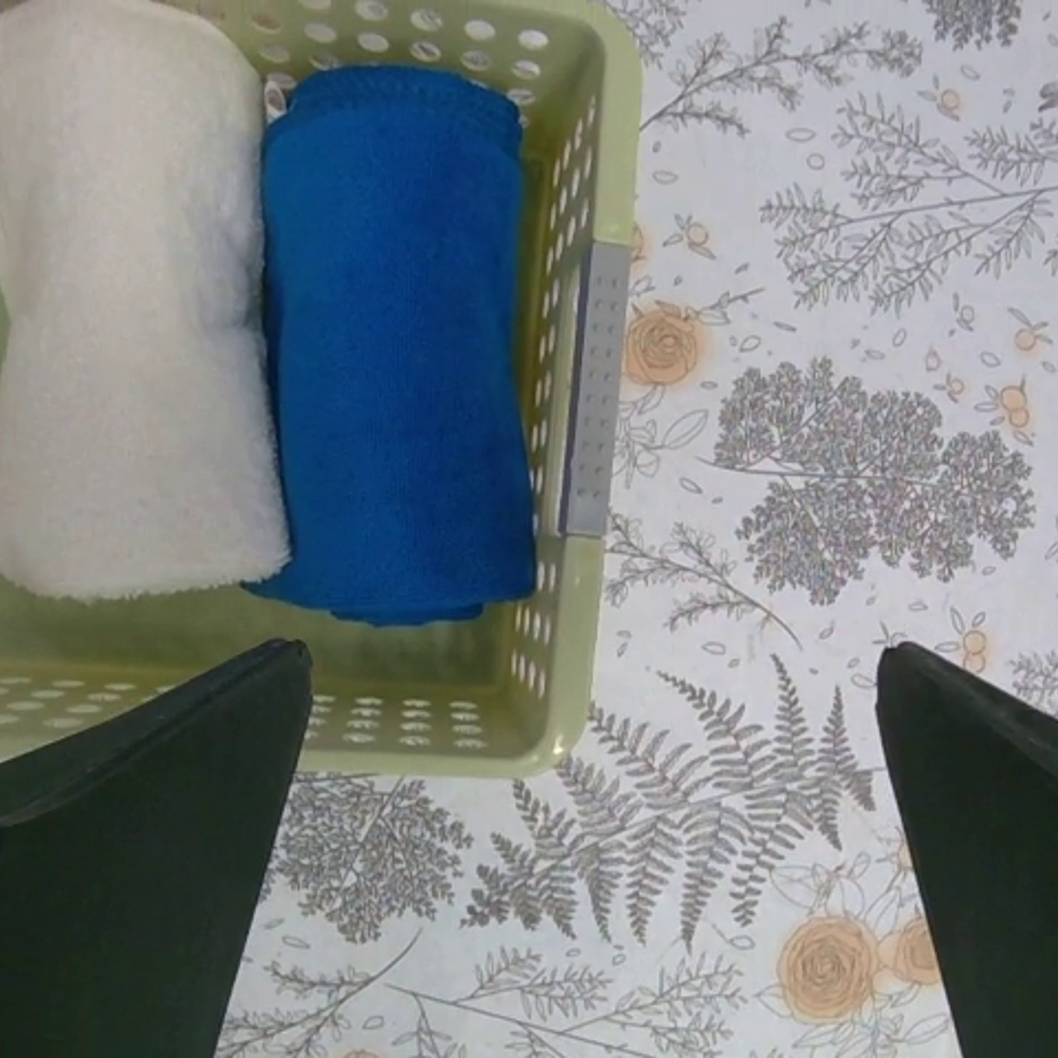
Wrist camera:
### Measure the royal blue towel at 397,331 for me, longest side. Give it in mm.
About 155 millimeters

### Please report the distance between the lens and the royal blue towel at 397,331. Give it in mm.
About 260 millimeters

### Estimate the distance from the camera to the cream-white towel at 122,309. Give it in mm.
About 247 millimeters

